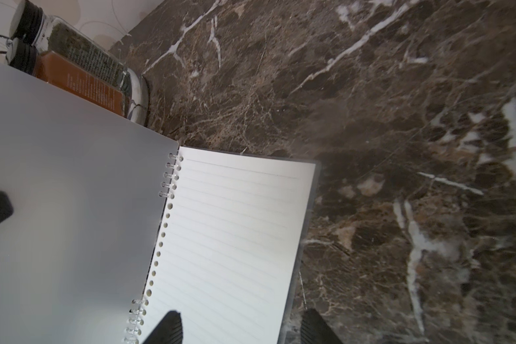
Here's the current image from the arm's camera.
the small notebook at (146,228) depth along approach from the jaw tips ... 12.7 centimeters
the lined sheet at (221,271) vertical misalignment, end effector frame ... down 5.8 centimeters
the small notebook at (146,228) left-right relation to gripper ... left
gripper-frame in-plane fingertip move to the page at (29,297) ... left 15.4 centimeters, down 4.5 centimeters
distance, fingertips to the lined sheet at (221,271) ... 10.6 centimeters
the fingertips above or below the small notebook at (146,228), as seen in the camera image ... below
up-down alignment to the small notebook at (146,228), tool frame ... down 4.3 centimeters
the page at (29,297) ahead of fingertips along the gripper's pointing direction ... 4.8 centimeters
